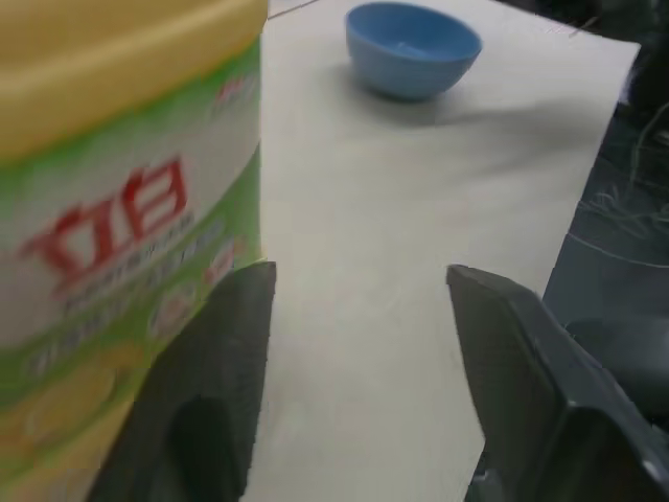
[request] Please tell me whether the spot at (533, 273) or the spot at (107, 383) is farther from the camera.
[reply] The spot at (533, 273).
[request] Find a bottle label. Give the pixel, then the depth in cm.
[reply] (115, 263), 9.2 centimetres
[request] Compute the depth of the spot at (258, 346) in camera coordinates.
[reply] 8.1 centimetres.
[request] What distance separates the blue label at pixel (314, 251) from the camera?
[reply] I can't answer that: there isn't a blue label in the photo.
